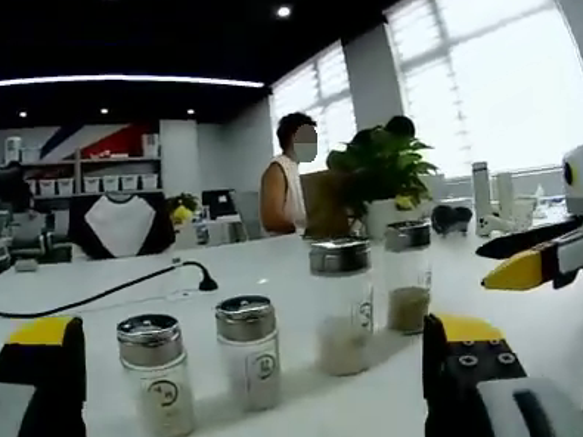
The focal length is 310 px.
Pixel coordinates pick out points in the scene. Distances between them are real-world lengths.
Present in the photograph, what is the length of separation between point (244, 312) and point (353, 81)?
322.6cm

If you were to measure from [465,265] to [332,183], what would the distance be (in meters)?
0.59

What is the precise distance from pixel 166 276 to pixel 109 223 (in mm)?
655

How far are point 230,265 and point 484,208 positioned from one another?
2.920 feet

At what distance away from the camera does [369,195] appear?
985 mm

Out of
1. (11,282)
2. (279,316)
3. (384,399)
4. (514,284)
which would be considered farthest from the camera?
(11,282)

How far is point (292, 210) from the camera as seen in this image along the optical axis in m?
1.58

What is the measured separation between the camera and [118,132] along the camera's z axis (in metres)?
4.46

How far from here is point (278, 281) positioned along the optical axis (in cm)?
61.6

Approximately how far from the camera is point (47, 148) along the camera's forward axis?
378.0 centimetres

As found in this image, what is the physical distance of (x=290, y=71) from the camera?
3812 millimetres

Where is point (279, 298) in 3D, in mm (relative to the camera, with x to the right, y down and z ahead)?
(-18, 133, 502)

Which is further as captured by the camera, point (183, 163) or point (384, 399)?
point (183, 163)

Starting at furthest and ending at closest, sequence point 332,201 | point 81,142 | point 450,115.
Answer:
point 81,142
point 450,115
point 332,201

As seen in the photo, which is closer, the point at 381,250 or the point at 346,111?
the point at 381,250

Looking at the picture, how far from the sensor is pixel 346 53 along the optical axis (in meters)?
2.98

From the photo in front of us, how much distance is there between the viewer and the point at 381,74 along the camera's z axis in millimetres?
2669

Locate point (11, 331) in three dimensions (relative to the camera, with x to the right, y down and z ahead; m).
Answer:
(-0.389, 0.180, 0.285)

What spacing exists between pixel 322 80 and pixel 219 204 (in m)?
1.92

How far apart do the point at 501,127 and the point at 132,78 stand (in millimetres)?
3816

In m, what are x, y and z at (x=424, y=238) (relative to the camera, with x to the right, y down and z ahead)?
(0.138, 0.023, 0.301)

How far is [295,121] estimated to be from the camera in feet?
5.52
